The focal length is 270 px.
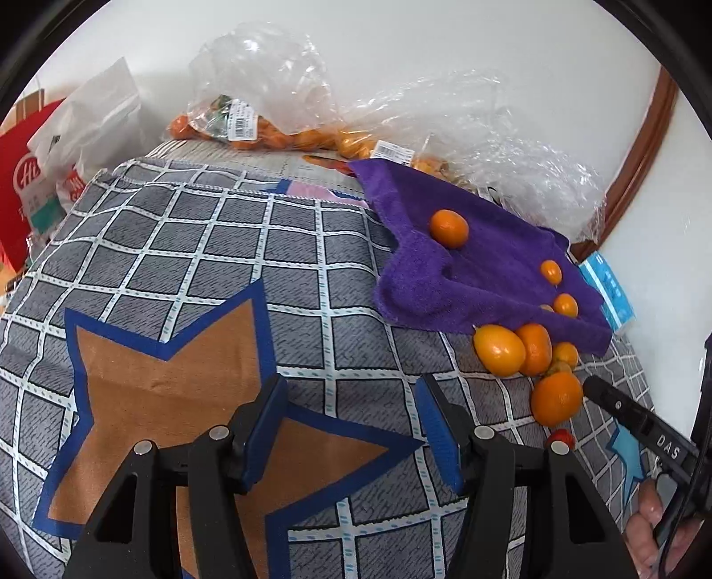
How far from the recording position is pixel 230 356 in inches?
4.71

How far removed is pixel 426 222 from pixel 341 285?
0.148 m

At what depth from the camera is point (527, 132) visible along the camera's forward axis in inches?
14.78

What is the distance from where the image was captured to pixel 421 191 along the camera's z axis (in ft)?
0.948

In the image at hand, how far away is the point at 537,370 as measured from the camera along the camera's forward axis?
16.8cm

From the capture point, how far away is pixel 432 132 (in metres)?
0.335

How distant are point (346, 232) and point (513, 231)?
0.290 metres

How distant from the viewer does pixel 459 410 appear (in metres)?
0.085

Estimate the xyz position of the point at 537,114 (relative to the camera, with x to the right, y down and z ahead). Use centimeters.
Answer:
(36.9, -38.7, 34.0)

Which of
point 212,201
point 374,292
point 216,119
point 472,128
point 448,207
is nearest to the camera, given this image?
point 374,292

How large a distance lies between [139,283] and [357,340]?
0.134 meters

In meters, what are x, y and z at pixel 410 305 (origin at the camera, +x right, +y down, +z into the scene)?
(0.035, -0.003, 0.161)

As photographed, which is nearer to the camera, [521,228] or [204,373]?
[204,373]

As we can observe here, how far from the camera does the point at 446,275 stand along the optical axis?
0.159 meters

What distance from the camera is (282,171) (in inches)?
10.23

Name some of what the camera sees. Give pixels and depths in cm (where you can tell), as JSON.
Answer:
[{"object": "grey checked bedcover", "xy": [187, 250], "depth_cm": 15.5}, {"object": "white plastic bag", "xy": [94, 120]}, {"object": "white wall", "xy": [401, 49]}, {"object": "red paper bag", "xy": [18, 178]}, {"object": "brown star", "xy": [160, 401], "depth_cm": 9.4}]

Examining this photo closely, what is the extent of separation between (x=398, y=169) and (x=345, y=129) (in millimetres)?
131

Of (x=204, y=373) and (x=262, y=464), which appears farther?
(x=204, y=373)
